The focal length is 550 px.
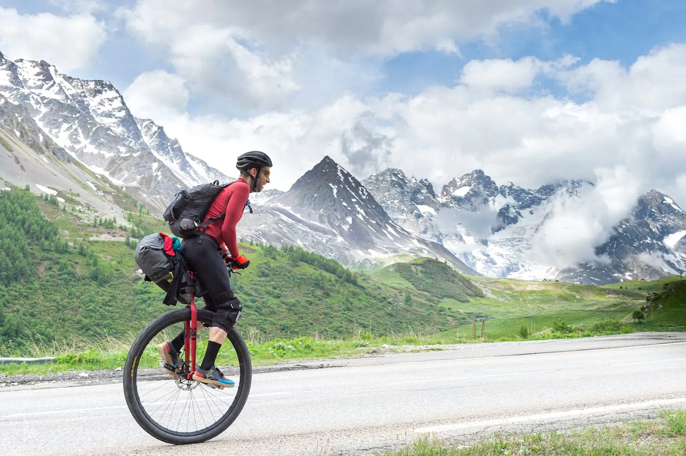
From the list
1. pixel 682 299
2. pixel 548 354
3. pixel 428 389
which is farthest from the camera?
pixel 682 299

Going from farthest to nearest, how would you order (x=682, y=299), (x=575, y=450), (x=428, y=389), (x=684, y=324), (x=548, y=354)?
(x=682, y=299) → (x=684, y=324) → (x=548, y=354) → (x=428, y=389) → (x=575, y=450)

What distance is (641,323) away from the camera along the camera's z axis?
113 feet

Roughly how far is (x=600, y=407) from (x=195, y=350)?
19.0ft

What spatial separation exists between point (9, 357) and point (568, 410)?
43.0 feet

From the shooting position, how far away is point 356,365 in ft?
45.7

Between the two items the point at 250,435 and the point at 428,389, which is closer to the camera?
the point at 250,435

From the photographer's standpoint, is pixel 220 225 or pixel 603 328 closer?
pixel 220 225

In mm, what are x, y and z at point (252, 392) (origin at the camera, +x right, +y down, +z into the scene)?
(-1499, 2735, 9195)

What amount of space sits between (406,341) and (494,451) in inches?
734

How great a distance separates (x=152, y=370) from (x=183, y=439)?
2.83ft

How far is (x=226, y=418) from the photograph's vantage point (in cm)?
593

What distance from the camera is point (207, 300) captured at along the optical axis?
19.4ft

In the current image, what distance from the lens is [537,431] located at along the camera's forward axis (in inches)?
249

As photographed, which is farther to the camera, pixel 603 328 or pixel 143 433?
pixel 603 328

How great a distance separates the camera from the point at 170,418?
18.9 feet

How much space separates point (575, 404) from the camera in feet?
26.6

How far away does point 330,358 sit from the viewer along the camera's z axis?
1616cm

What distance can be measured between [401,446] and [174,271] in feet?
9.53

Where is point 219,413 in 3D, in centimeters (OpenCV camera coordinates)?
(-135, 204, 605)

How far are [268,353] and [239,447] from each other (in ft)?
37.7

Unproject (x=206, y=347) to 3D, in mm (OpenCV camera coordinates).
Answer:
(-1462, 1278, 5906)

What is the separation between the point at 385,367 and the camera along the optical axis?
529 inches
